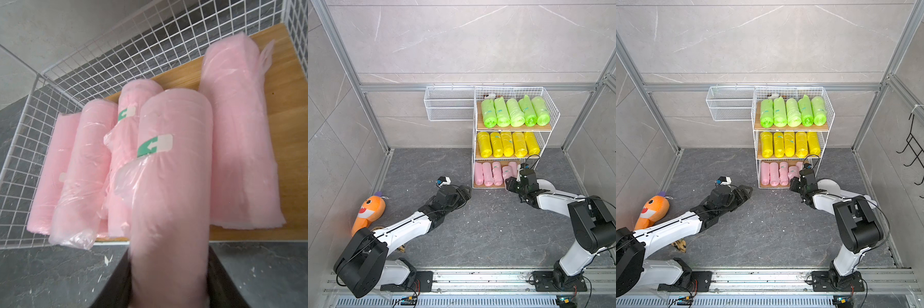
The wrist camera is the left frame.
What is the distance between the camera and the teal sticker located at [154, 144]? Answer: 8.9cm, roughly.
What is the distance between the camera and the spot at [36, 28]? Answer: 33.8cm, roughly.
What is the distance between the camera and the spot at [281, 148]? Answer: 12.7cm, roughly.
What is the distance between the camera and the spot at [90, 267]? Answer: 20.1cm, roughly.
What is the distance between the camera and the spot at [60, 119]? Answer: 23.8cm, roughly.
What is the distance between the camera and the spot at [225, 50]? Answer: 13.5cm, roughly.
